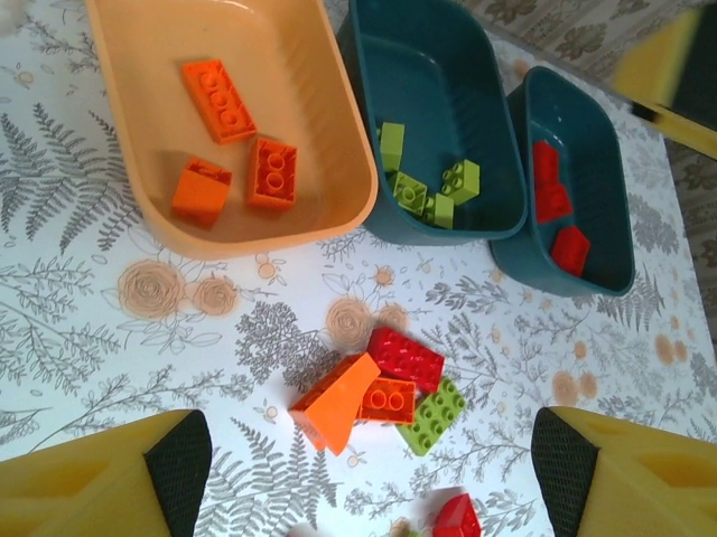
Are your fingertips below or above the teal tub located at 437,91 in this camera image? below
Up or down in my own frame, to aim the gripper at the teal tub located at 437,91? up
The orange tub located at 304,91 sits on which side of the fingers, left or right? left
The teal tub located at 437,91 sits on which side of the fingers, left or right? right
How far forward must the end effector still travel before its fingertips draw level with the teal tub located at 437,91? approx. 0.439 metres
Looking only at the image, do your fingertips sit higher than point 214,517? yes
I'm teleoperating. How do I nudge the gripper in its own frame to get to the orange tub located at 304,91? 0.051 metres left; 0.047 metres up; 0.320 metres forward
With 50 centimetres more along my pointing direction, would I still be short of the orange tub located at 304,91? no
